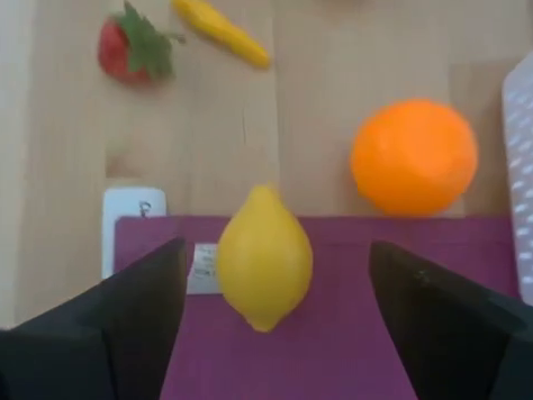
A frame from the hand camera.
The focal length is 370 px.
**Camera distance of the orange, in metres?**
0.149m.

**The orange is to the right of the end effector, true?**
Yes.

